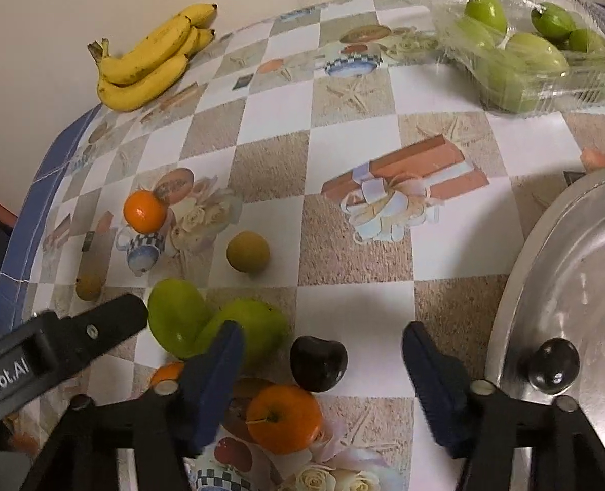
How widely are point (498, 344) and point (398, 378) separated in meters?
0.06

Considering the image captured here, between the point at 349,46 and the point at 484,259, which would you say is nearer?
the point at 484,259

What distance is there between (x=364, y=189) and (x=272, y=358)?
4.53 inches

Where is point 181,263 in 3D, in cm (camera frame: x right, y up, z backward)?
(-9.1, -1.3, -22.0)

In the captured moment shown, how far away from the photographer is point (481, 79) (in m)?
0.16

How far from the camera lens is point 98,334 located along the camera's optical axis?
0.319 feet

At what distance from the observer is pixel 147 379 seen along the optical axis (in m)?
0.19

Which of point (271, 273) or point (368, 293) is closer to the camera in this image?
point (368, 293)

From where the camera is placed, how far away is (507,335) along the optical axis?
0.10 meters

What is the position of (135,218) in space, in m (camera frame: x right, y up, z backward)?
(-0.133, 0.021, -0.221)

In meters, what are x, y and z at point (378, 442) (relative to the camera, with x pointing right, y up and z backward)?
(0.037, -0.098, -0.129)

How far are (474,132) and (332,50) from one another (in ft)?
0.55

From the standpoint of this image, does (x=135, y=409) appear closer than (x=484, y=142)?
Yes

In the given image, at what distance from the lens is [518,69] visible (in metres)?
0.14

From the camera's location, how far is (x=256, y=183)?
223mm

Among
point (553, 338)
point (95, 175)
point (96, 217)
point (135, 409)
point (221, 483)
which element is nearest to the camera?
point (135, 409)

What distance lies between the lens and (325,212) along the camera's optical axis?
0.630 ft

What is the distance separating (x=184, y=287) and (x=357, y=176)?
0.13 metres

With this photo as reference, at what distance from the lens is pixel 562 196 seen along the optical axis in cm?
11.0

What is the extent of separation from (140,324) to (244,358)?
0.177 feet

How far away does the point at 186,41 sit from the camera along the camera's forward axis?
1.119 ft

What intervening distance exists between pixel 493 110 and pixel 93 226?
0.40 metres

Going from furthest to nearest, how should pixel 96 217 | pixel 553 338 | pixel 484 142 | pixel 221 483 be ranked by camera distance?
pixel 96 217, pixel 484 142, pixel 221 483, pixel 553 338
